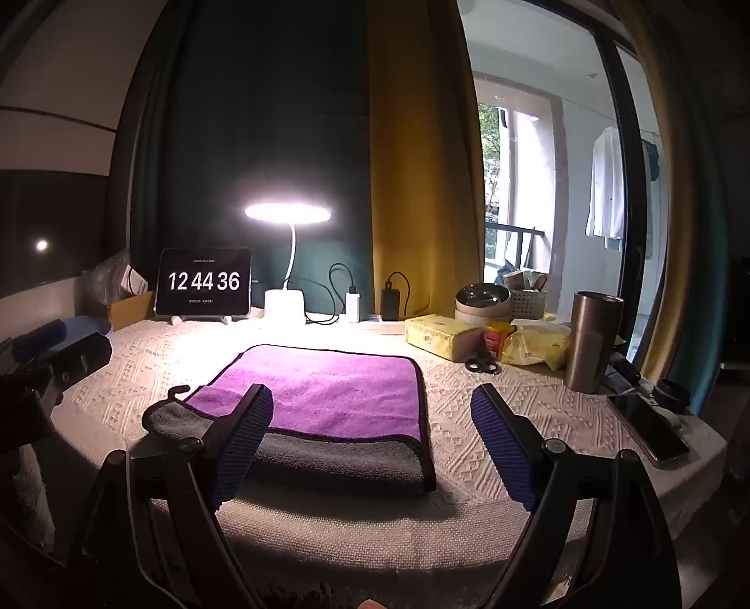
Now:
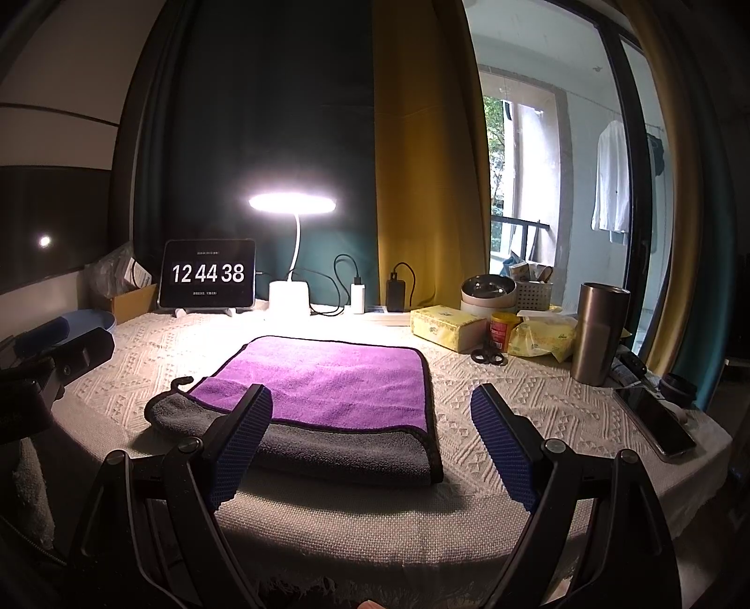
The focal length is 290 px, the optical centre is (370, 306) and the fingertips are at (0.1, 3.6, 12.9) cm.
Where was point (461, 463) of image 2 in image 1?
[453, 471]
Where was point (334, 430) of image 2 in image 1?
[329, 439]
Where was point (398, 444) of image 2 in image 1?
[392, 453]
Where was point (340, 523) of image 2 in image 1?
[335, 531]
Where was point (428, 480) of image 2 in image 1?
[421, 488]
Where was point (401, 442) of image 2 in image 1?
[395, 451]
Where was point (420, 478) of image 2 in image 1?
[413, 486]
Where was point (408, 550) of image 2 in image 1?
[402, 556]
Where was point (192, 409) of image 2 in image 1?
[189, 418]
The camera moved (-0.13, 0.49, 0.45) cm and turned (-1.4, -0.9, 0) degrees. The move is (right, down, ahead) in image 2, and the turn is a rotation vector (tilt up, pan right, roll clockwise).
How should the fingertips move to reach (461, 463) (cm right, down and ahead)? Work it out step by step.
In image 1: (453, 471)
Lens distortion: too large to triangulate
Depth: about 23.1 cm
Right of the camera: about 8.4 cm
Down from the camera: about 14.6 cm
From the fingertips = (right, down, depth) - fingertips = (8.4, 14.6, 23.1) - (0.1, 3.6, 12.9) = (8.3, 11.0, 10.2) cm
Between the fingers? no
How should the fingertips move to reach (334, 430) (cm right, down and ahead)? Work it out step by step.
In image 1: (329, 439)
Lens distortion: small
With the camera's turn undone = (329, 439) rotated by (1.4, 0.9, 0) degrees = (334, 430)
Parallax in x = 334 - 334 = 0 px, too small to triangulate
Depth: about 26.7 cm
Right of the camera: about -3.6 cm
Down from the camera: about 12.3 cm
From the fingertips = (right, down, depth) - fingertips = (-3.6, 12.3, 26.7) - (0.1, 3.6, 12.9) = (-3.7, 8.7, 13.8) cm
Between the fingers? no
